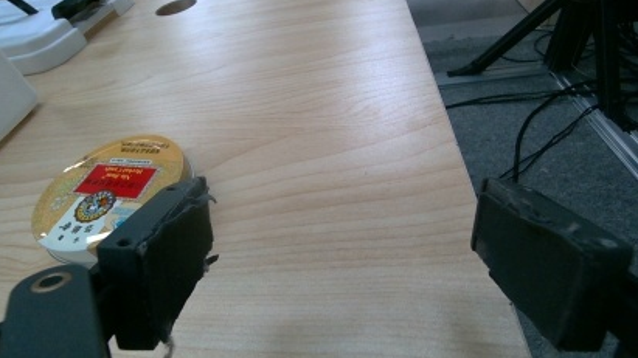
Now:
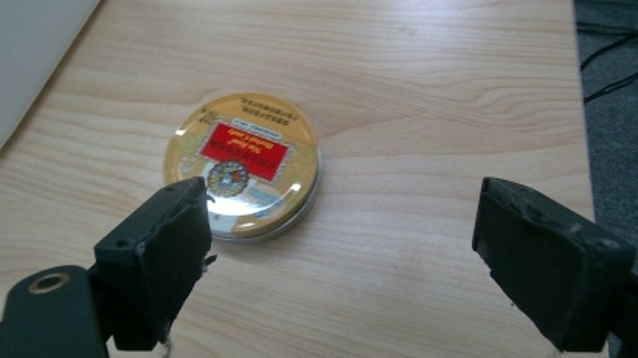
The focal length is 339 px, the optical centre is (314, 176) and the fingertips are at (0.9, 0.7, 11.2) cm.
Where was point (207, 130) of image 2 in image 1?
[84, 173]
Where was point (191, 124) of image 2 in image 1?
[71, 171]
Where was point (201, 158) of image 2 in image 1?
[73, 195]
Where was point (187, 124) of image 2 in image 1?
[67, 172]
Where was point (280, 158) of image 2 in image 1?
[147, 179]
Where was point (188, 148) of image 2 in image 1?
[63, 189]
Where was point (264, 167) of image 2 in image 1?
[131, 189]
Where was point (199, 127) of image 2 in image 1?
[78, 172]
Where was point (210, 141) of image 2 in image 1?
[85, 180]
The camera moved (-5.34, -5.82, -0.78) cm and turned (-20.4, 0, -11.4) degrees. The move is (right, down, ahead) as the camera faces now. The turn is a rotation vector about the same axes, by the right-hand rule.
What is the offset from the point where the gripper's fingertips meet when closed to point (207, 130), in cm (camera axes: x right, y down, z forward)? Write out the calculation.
Match in image 1: (84, 173)
Lens distortion: small
Corrected for the turn = (84, 173) rotated by (20.4, 0, 11.4) degrees = (80, -5)
Shift in y = -5 - 130 = -135 px
Pixels from centre = -5 - 176 = -181 px
Depth = (focal length * move down - pixels from centre * move ahead) / shift = (339 * (-5.82) - (-181) * (-0.78)) / (-135) = (-1972.98 - 141.18) / (-135) = -2114.16 / (-135) = 15.7 cm
Right of the camera = (x - centre x) * depth / focal length = (207 - 314) * 15.7 / 339 = -5.0 cm
Down from the camera = (y - centre y) * depth / focal length = (130 - 176) * 15.7 / 339 = -2.1 cm
Offset = (right, down, depth) - fingertips = (-5.0, -2.1, 15.7) - (0.9, 0.7, 11.2) = (-5.9, -2.8, 4.5) cm
Between the fingers? no
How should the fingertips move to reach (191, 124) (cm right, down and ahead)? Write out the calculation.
Match in image 1: (71, 171)
Lens distortion: small
Corrected for the turn = (71, 171) rotated by (20.4, 0, 11.4) degrees = (66, -10)
Shift in y = -10 - 124 = -134 px
Pixels from centre = -10 - 176 = -186 px
Depth = (focal length * move down - pixels from centre * move ahead) / shift = (339 * (-5.82) - (-186) * (-0.78)) / (-134) = (-1972.98 - 145.08) / (-134) = -2118.06 / (-134) = 15.8 cm
Right of the camera = (x - centre x) * depth / focal length = (191 - 314) * 15.8 / 339 = -5.7 cm
Down from the camera = (y - centre y) * depth / focal length = (124 - 176) * 15.8 / 339 = -2.4 cm
Offset = (right, down, depth) - fingertips = (-5.7, -2.4, 15.8) - (0.9, 0.7, 11.2) = (-6.6, -3.1, 4.6) cm
Between the fingers? no
